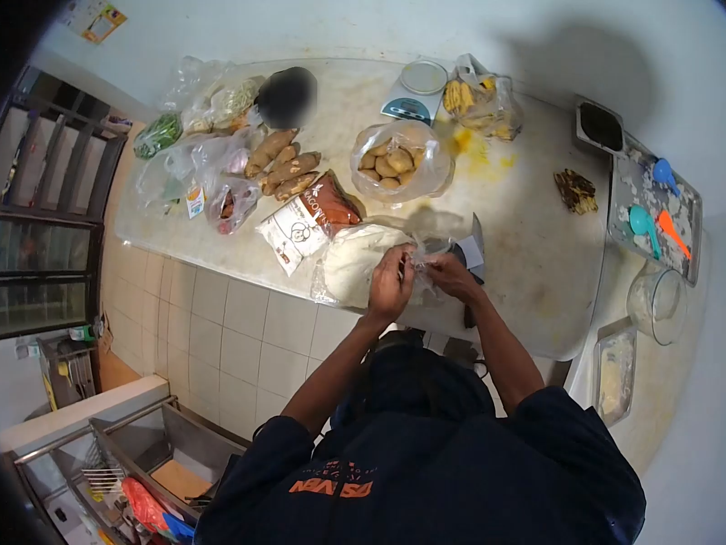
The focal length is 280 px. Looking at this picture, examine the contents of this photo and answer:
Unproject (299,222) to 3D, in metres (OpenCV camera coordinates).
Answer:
(-0.155, -0.121, 0.665)

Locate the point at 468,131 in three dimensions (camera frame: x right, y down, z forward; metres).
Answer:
(0.281, -0.396, 0.667)

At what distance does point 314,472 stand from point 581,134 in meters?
0.886

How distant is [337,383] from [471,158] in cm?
63.1

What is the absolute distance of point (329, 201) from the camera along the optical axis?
66.3cm

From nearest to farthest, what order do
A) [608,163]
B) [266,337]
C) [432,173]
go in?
[432,173]
[608,163]
[266,337]

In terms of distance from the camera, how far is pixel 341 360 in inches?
16.47

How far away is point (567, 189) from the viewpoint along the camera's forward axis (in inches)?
23.01

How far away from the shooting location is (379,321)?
451mm

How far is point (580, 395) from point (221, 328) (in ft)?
6.100

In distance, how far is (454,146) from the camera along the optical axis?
667 mm

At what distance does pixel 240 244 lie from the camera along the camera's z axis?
2.491ft

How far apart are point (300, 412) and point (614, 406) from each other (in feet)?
3.110

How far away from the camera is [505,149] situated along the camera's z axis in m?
0.638

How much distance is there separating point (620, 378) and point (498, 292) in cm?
55.5

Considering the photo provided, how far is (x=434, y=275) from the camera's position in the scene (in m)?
0.519

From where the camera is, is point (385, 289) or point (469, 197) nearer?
point (385, 289)

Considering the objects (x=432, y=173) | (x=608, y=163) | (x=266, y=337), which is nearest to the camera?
(x=432, y=173)

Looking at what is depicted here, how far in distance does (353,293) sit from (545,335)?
518 mm

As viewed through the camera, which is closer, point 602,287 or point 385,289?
point 385,289

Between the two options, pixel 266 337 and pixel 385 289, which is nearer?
pixel 385 289

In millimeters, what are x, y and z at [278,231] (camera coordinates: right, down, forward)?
(-212, -102, 670)

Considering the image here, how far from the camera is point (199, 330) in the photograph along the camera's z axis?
5.436 feet
